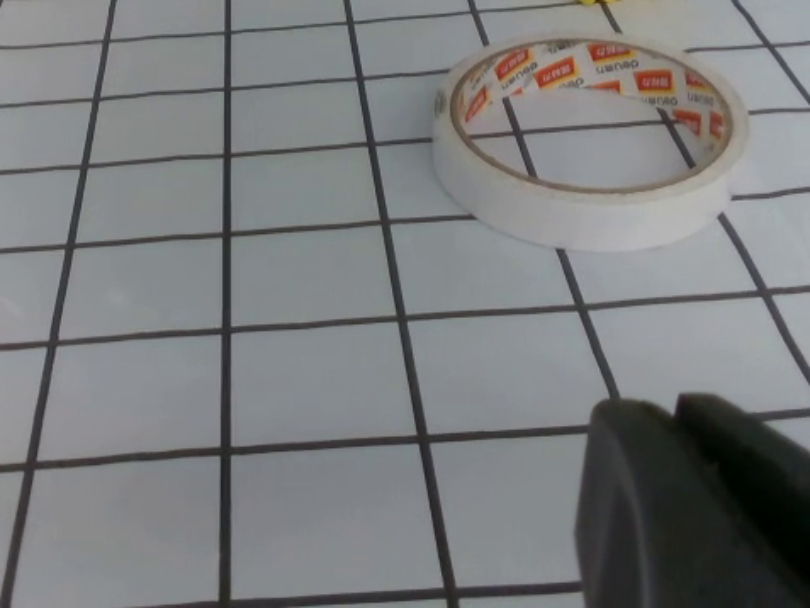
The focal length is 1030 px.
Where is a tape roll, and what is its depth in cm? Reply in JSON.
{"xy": [590, 141], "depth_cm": 36.0}
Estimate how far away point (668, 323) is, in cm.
29.2
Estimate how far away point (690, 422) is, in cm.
10.5
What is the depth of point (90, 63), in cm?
42.5
